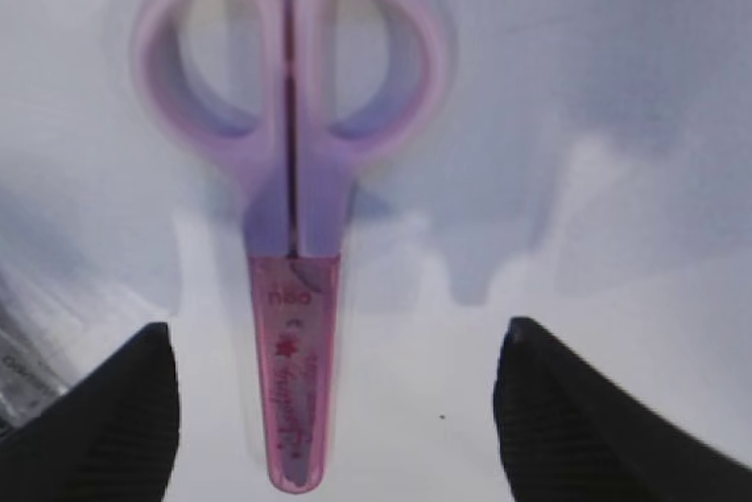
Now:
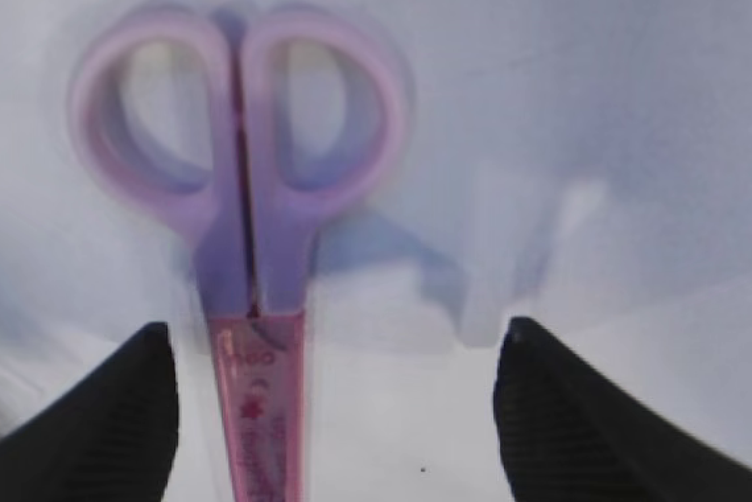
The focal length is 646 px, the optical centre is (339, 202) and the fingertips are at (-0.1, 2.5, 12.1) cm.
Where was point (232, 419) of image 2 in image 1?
[267, 357]
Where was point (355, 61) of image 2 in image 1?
[403, 14]
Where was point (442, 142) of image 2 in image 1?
[479, 97]
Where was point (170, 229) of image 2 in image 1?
[219, 169]
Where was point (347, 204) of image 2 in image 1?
[385, 154]
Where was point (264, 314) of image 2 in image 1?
[302, 255]
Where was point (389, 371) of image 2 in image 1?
[414, 321]
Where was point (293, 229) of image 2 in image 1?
[334, 175]
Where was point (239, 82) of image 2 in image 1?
[291, 30]
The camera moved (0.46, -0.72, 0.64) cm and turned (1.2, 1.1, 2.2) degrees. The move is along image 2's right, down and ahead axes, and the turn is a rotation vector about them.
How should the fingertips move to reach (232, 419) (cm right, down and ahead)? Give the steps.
In image 1: (267, 357)
Lens distortion: small
With the camera's turn undone = (267, 357) rotated by (-1.2, -1.1, -2.2) degrees = (260, 375)
Parallax in y = 375 − 419 = -44 px
Pixels from centre = 375 − 202 = 173 px
Depth = (focal length × move down − pixels from centre × move ahead) ÷ parallax = (646 × (-0.72) − 173 × 0.64) ÷ (-44) = (-465.12 − 110.72) ÷ (-44) = -575.84 ÷ (-44) = 13.1 cm
Right of the camera = (x − centre x) × depth ÷ focal length = (232 − 339) × 13.1 ÷ 646 = -2.2 cm
Down from the camera = (y − centre y) × depth ÷ focal length = (419 − 202) × 13.1 ÷ 646 = 4.4 cm
From the fingertips = (right, down, depth) − fingertips = (-2.2, 4.4, 13.1) − (-0.1, 2.5, 12.1) = (-2.1, 1.9, 1.0) cm
Between the fingers? no
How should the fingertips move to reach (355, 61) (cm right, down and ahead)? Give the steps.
In image 1: (403, 14)
Lens distortion: small
With the camera's turn undone = (403, 14) rotated by (-1.2, -1.1, -2.2) degrees = (383, 27)
Parallax in y = 27 − 61 = -34 px
Pixels from centre = 27 − 202 = -175 px
Depth = (focal length × move down − pixels from centre × move ahead) ÷ parallax = (646 × (-0.72) − (-175) × 0.64) ÷ (-34) = (-465.12 − (-112)) ÷ (-34) = -353.12 ÷ (-34) = 10.4 cm
Right of the camera = (x − centre x) × depth ÷ focal length = (355 − 339) × 10.4 ÷ 646 = 0.3 cm
Down from the camera = (y − centre y) × depth ÷ focal length = (61 − 202) × 10.4 ÷ 646 = -2.3 cm
From the fingertips = (right, down, depth) − fingertips = (0.3, -2.3, 10.4) − (-0.1, 2.5, 12.1) = (0.4, -4.8, -1.7) cm
Between the fingers? no
